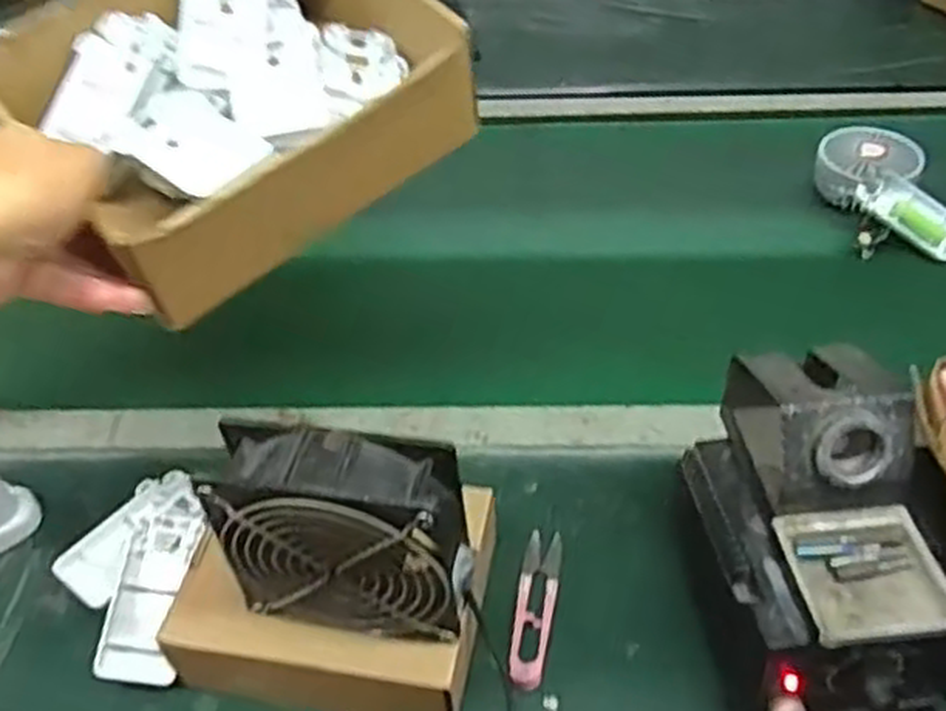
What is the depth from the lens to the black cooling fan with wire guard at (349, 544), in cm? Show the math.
Edges: (209, 523), (467, 523)
Real span across the view ≈ 13.0 cm
Span in the image = 467 - 209 = 258 px
Focal length ≈ 910 px
Distance = focal length · real span / span in the image = 910 · 13.0 / 258 = 45.9 cm
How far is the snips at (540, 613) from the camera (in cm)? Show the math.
Edges: (539, 532), (517, 688)
Real span across the view ≈ 9.5 cm
Span in the image = √((539 - 517)² + (688 - 532)²) = 158 px
Distance = focal length · real span / span in the image = 910 · 9.5 / 158 = 54.7 cm
